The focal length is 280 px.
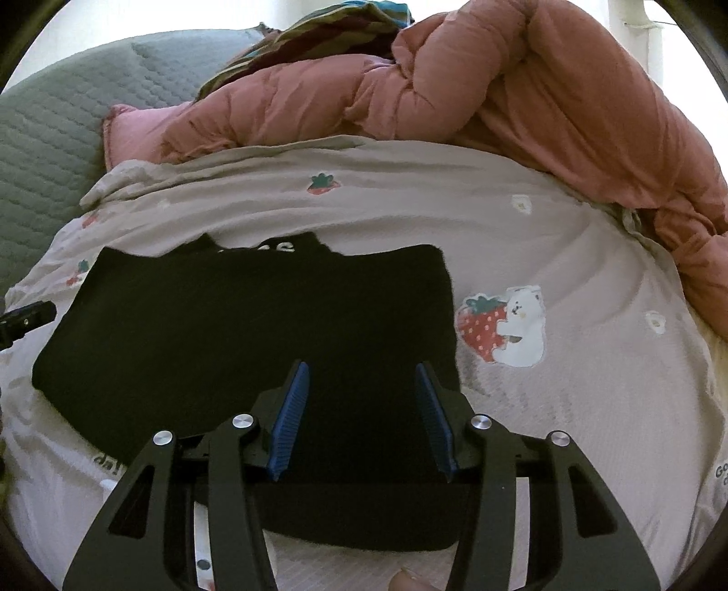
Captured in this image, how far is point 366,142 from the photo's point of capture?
410 millimetres

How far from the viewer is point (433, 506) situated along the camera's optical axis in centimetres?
10.5

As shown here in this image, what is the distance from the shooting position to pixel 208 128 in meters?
0.398

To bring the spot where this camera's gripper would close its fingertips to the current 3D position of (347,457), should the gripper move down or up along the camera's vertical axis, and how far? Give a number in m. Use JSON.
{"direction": "down", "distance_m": 0.044}

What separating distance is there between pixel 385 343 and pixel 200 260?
0.674 feet

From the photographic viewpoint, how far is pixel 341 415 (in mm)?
140

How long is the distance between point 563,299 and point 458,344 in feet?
0.410

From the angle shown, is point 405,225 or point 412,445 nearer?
point 412,445

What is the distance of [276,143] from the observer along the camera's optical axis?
43.3 centimetres

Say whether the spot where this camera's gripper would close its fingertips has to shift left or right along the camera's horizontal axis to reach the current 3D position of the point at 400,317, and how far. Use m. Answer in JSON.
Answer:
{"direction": "right", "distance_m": 0.024}

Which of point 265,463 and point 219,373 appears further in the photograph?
point 219,373

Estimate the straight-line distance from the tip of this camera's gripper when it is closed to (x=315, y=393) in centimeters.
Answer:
3.7

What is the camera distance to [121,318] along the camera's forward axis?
0.633 ft

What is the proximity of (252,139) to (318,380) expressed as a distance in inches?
18.62

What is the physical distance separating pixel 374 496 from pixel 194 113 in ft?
2.084

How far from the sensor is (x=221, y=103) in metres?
0.381

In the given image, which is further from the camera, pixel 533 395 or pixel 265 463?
pixel 533 395

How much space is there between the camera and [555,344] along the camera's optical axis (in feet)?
0.614

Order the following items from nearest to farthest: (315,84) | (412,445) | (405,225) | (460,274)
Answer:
(412,445) < (460,274) < (405,225) < (315,84)

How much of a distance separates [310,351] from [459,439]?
0.116 meters

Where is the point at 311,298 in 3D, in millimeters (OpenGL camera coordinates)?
(-38, 1, -208)

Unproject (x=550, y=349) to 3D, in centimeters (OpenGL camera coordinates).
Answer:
(15.2, -4.0, -18.5)

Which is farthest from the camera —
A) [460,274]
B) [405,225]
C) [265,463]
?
[405,225]

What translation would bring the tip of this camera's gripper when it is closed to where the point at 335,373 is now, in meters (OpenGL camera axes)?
(-0.016, -0.007, -0.028)

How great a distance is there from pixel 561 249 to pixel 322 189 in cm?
31.2

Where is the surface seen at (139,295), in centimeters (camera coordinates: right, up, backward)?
(-22.4, 0.4, -21.6)

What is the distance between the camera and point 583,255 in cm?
25.1
